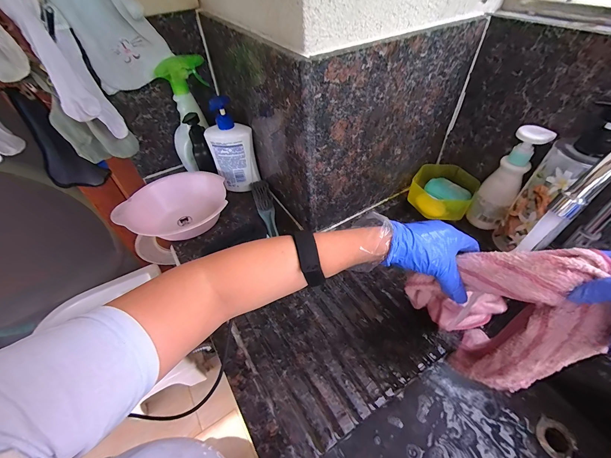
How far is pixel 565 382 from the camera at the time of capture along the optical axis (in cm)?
51.6

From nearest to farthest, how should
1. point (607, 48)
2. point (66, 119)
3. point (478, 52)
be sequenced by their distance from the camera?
point (607, 48), point (478, 52), point (66, 119)

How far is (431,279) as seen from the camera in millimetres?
362

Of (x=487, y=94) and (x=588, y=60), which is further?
(x=487, y=94)

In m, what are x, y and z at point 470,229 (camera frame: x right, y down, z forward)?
(0.314, 0.002, 0.539)

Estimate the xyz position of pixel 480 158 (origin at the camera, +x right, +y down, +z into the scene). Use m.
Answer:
(0.326, -0.132, 0.526)

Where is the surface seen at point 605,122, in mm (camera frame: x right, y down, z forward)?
(358, -127, 337)

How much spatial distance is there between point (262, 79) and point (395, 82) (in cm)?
19.5

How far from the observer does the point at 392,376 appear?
1.275 ft

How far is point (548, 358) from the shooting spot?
11.36 inches

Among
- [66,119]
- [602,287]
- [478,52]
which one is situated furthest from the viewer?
[66,119]

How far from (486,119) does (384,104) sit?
210mm

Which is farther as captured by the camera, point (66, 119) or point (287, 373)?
point (66, 119)

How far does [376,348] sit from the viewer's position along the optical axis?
1.360ft

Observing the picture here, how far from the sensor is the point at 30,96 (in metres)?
0.54

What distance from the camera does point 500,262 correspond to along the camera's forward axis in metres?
0.30

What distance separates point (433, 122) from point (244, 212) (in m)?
0.40

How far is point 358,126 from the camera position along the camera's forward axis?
419mm

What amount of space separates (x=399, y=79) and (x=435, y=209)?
0.26 metres

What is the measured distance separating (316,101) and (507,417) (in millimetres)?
599

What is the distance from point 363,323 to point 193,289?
28.1 centimetres

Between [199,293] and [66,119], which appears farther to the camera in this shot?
[66,119]

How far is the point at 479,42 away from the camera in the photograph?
1.465ft
